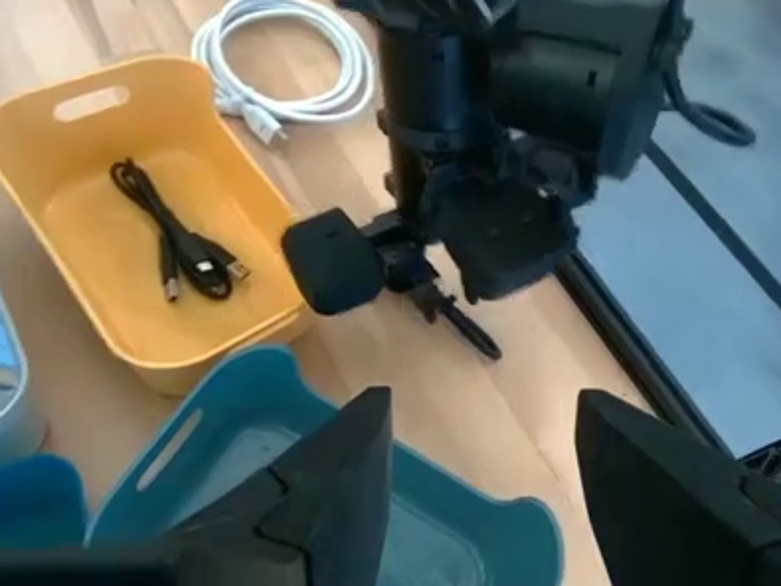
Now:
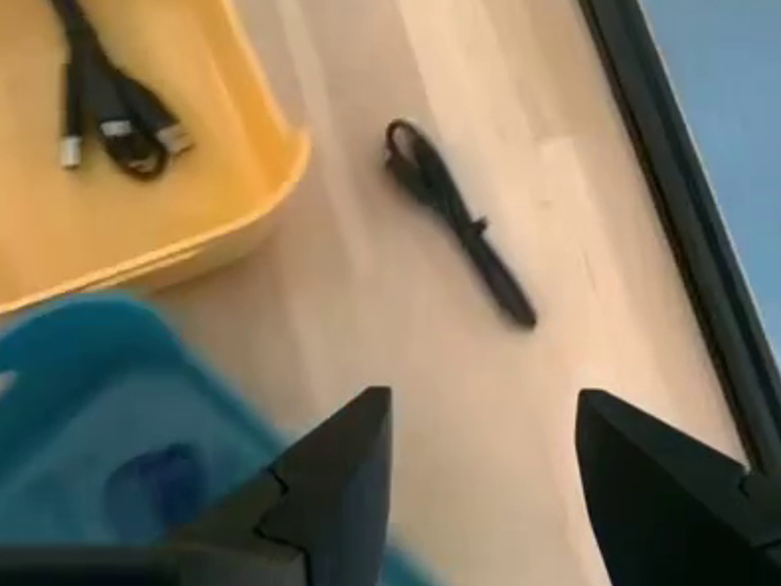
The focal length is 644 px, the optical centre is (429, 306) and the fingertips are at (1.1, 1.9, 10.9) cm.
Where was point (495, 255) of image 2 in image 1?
[466, 317]
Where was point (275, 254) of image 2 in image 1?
[319, 334]
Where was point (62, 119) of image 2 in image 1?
[161, 271]
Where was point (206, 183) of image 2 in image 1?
[261, 294]
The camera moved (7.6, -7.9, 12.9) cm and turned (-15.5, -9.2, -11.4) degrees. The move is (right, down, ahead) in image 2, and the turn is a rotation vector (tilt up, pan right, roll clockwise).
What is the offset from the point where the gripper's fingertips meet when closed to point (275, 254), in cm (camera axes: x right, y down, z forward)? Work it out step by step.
In image 1: (319, 334)
Lens distortion: small
Corrected for the turn = (319, 334) rotated by (15.5, 9.2, 11.4) degrees = (436, 146)
Parallax in x = 436 - 275 = 161 px
Pixels from centre = 436 - 429 = 7 px
Depth = (focal length * move right - pixels from centre * move ahead) / parallax = (644 * 7.6 - 7 * 12.9) / 161 = (4894.4 - 90.3) / 161 = 4804.1 / 161 = 29.8 cm
Right of the camera = (x - centre x) * depth / focal length = (275 - 429) * 29.8 / 644 = -7.1 cm
Down from the camera = (y - centre y) * depth / focal length = (254 - 306) * 29.8 / 644 = -2.4 cm
From the fingertips = (right, down, depth) - fingertips = (-7.1, -2.4, 29.8) - (1.1, 1.9, 10.9) = (-8.2, -4.3, 18.9) cm
Between the fingers? no
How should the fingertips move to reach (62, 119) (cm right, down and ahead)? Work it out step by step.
In image 1: (161, 271)
Lens distortion: small
Corrected for the turn = (161, 271) rotated by (15.5, 9.2, 11.4) degrees = (293, 53)
Parallax in x = 293 - 62 = 231 px
Pixels from centre = 293 - 429 = -136 px
Depth = (focal length * move right - pixels from centre * move ahead) / parallax = (644 * 7.6 - (-136) * 12.9) / 231 = (4894.4 - (-1754.4)) / 231 = 6648.8 / 231 = 28.8 cm
Right of the camera ≈ -16.6 cm
Down from the camera ≈ -8.4 cm
From the fingertips = (right, down, depth) - fingertips = (-16.6, -8.4, 28.8) - (1.1, 1.9, 10.9) = (-17.7, -10.3, 17.9) cm
Between the fingers? no
